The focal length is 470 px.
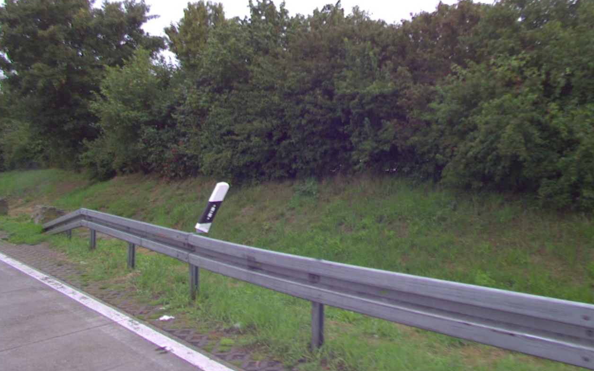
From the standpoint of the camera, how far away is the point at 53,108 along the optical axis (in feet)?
68.3

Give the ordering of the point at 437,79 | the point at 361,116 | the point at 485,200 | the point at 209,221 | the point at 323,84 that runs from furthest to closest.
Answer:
the point at 209,221
the point at 323,84
the point at 361,116
the point at 437,79
the point at 485,200

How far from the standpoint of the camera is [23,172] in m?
27.9

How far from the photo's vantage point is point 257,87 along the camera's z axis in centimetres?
1198

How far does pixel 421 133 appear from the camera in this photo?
7.90 m

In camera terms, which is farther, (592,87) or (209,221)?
(209,221)

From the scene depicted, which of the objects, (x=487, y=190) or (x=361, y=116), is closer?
(x=487, y=190)

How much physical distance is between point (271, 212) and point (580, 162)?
18.6ft

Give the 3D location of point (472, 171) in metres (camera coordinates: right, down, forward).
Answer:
(2.68, -0.21, 7.09)

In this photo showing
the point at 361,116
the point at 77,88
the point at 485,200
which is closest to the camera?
the point at 485,200

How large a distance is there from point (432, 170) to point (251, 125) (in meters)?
4.37

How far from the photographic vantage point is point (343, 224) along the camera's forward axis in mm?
8144

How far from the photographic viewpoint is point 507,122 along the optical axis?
5987 mm

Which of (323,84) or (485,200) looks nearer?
(485,200)

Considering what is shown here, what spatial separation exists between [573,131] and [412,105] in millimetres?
2881

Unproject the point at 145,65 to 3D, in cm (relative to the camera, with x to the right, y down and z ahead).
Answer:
(-530, -409, 1655)

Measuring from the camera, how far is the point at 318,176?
1055cm

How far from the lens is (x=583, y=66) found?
19.5ft

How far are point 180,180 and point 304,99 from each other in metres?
6.79

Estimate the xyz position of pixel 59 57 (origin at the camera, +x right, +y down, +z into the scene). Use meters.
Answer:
(-9.49, -4.99, 19.05)

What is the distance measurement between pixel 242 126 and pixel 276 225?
3.25 meters

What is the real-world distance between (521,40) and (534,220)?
253cm

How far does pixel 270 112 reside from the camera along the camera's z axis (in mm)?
10740
